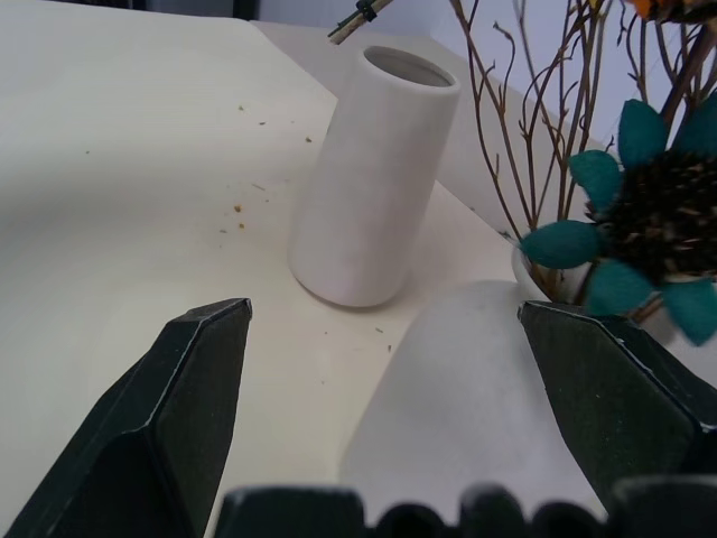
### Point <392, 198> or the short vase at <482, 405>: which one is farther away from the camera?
Point <392, 198>

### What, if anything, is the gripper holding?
It doesn't appear to be gripping anything; its jaws are open with a smooth white object between them.

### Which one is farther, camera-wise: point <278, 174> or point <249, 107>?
Point <249, 107>

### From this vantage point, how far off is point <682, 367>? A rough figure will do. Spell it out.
Seven centimetres

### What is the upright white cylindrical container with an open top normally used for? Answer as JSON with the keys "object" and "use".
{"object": "vase", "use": "holding flowers or decorative stems"}

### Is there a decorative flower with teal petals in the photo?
Yes, on the right.

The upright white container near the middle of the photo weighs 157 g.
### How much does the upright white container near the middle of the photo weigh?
It weighs 157 g.

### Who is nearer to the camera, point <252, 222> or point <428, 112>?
Point <428, 112>

